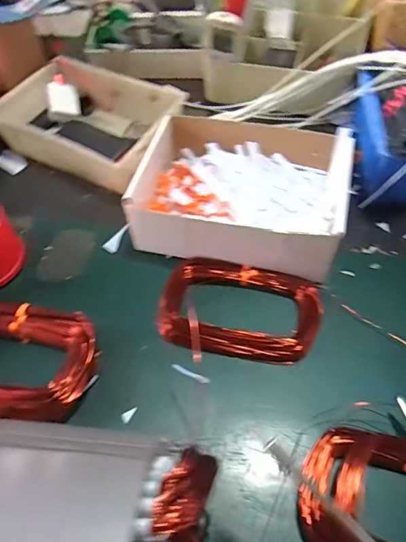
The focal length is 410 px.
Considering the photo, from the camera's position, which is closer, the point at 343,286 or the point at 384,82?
the point at 343,286

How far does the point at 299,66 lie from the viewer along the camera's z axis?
65.1cm

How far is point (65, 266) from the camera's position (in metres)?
0.524

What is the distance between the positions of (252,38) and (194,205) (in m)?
0.318

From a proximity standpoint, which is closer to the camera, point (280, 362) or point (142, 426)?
point (142, 426)

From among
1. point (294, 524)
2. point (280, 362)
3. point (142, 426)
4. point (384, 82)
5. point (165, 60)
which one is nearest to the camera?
point (294, 524)

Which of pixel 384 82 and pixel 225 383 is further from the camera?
pixel 384 82

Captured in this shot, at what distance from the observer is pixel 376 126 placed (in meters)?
0.535

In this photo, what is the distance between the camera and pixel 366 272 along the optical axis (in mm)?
506

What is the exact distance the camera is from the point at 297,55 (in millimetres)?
658

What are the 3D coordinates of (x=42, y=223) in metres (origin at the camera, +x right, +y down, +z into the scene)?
(-0.213, -0.060, 0.561)

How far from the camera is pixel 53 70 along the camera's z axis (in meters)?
0.696

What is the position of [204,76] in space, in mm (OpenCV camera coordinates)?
(3, -303, 702)

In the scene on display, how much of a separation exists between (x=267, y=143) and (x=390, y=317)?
0.278m

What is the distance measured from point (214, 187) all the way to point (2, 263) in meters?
0.271

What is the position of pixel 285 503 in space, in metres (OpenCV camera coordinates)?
(0.074, 0.209, 0.345)

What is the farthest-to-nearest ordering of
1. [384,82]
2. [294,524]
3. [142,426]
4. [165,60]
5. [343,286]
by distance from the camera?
[165,60], [384,82], [343,286], [142,426], [294,524]

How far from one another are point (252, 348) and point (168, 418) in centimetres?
11.8

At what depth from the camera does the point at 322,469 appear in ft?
1.121

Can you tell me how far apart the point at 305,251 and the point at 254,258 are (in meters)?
0.059

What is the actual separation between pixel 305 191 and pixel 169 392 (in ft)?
0.991

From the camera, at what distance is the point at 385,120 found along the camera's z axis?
0.549 m

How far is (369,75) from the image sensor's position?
0.599 metres
